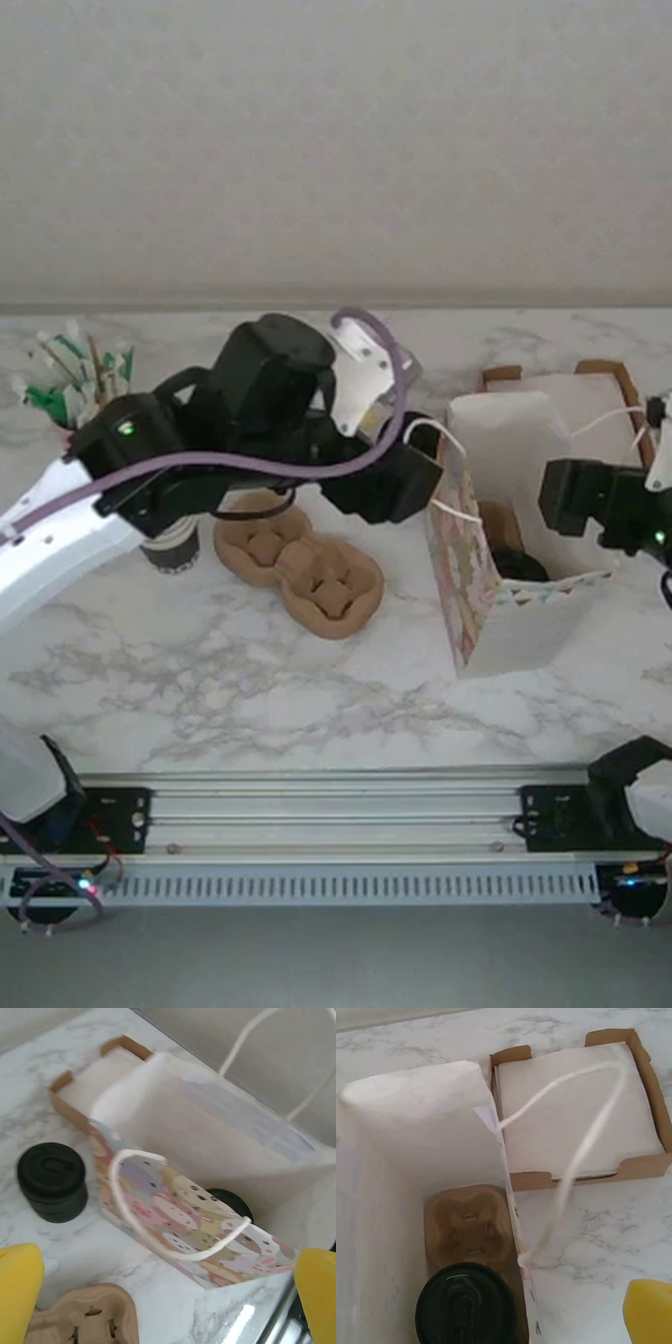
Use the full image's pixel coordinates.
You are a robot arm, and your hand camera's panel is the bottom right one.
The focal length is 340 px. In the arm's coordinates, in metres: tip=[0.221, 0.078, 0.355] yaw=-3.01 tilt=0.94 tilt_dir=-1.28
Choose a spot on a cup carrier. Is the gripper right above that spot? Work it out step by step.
Cup carrier: at (469, 1226)
Where the gripper would land: (514, 1329)
Offset right in the picture ≈ -0.059 m
Offset up in the picture ≈ 0.128 m
Picture right, in the arm's axes = (cos(yaw), sin(yaw)) = (cos(-3.01), sin(-3.01)) = (-0.991, -0.131)
Picture up, in the arm's axes = (-sin(yaw), cos(yaw)) = (0.131, -0.991)
Move = offset right · picture right + offset up · picture up = -0.059 · (-0.991, -0.131) + 0.128 · (0.131, -0.991) = (0.075, -0.119) m
Target = tip + move = (0.221, 0.078) + (0.075, -0.119) = (0.296, -0.041) m
Distance to move = √(0.075² + (-0.119)²) = 0.141 m
Lined up (within 0.02 m)? 0.141 ≥ 0.02, so no
